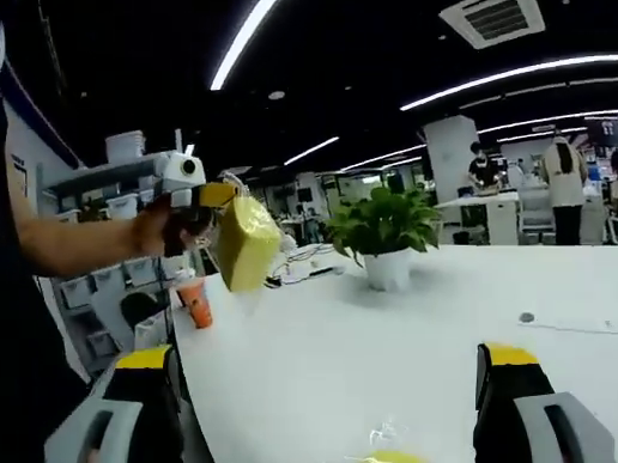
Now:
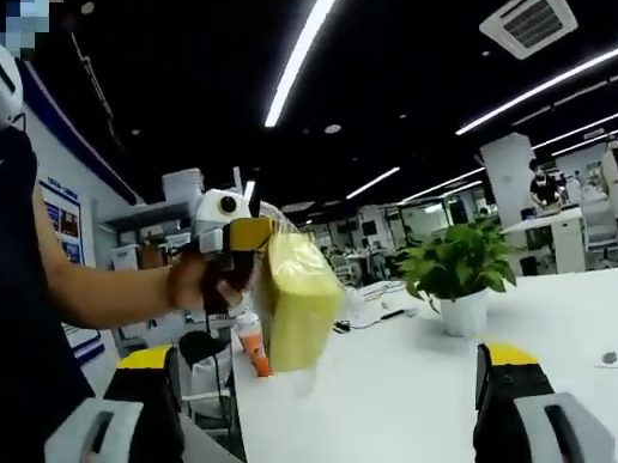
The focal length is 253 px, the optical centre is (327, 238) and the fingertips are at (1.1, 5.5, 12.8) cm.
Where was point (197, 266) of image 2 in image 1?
[162, 217]
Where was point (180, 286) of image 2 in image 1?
[146, 234]
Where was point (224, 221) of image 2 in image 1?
[190, 182]
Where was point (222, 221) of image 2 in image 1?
[187, 182]
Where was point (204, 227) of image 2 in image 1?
[173, 186]
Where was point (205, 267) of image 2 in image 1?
[167, 219]
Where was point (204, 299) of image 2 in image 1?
[165, 244]
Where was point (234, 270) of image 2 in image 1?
[197, 221]
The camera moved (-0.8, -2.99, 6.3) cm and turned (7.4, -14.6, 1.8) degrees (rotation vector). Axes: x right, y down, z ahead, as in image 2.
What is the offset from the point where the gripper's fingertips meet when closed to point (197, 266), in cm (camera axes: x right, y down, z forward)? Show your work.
Match in image 1: (162, 217)
Lens distortion: too large to triangulate
Estimated depth ≈ 27.1 cm
Right of the camera ≈ -15.5 cm
Down from the camera ≈ 3.3 cm
Offset = (right, down, depth) − fingertips = (-15.5, 3.3, 27.1) − (1.1, 5.5, 12.8) = (-16.6, -2.2, 14.3) cm
Between the fingers? no
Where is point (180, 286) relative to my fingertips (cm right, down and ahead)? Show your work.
Match in image 1: (146, 234)
Lens distortion: too large to triangulate
Estimated depth ≈ 27.4 cm
Right of the camera ≈ -18.4 cm
Down from the camera ≈ 6.0 cm
Offset = (right, down, depth) − fingertips = (-18.4, 6.0, 27.4) − (1.1, 5.5, 12.8) = (-19.5, 0.5, 14.6) cm
Between the fingers? no
